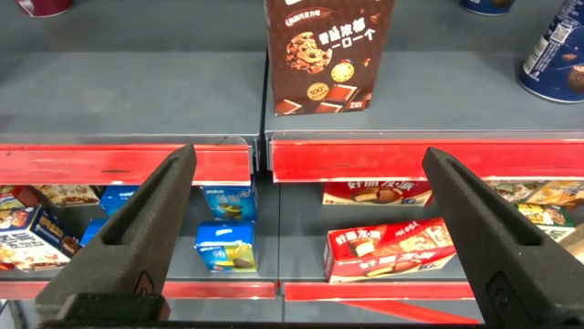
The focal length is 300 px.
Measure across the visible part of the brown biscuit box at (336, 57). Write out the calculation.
Real span ≈ 9.7 cm
Edges: (270, 57), (380, 57)
Span in pixels = 380 - 270 = 110 px
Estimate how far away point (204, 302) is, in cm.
71.4
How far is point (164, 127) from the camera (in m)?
0.284
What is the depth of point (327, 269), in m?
0.595
